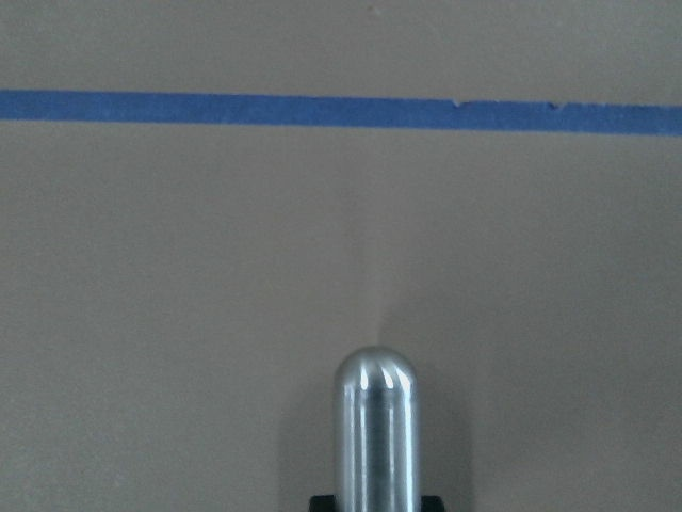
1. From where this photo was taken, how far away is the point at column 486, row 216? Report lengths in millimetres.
164 mm
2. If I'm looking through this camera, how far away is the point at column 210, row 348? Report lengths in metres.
0.166 m
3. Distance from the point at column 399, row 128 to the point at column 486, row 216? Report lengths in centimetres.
4.1 cm
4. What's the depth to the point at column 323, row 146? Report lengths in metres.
0.164 m
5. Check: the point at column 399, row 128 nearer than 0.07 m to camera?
no
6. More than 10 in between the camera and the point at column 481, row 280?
no
